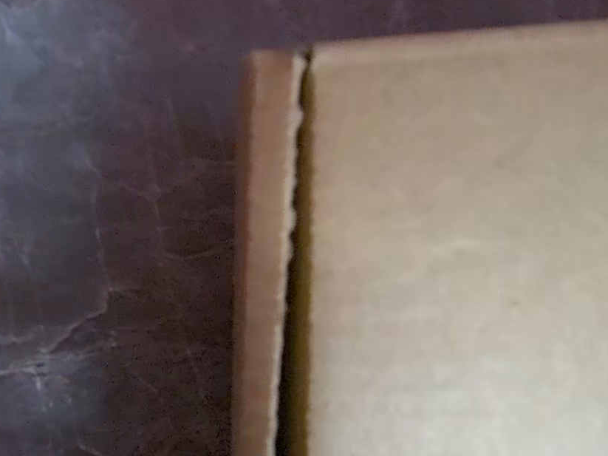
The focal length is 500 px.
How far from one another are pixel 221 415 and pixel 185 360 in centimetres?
1.7

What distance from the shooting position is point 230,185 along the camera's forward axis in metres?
0.122

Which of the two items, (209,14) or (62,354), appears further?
(209,14)

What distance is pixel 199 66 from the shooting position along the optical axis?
118 millimetres

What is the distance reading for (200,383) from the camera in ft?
0.387

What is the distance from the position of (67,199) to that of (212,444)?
0.067 meters

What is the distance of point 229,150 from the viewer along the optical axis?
0.122 meters

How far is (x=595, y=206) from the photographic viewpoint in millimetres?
94

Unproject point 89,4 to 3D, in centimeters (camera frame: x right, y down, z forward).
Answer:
(-4.5, -4.5, 10.4)

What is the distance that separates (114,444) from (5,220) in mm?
54

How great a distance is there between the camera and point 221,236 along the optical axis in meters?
0.121

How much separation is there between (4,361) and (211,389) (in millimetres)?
50

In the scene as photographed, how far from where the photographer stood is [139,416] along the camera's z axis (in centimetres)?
10.9

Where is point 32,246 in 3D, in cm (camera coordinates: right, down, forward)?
(-5.7, 0.3, 9.6)

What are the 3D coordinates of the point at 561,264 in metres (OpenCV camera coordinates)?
(0.037, 0.006, 0.094)

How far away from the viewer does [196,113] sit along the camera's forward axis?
0.386 feet

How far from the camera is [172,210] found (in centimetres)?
11.4

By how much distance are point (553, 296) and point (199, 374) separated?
0.069 m

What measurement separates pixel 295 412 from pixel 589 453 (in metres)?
0.051
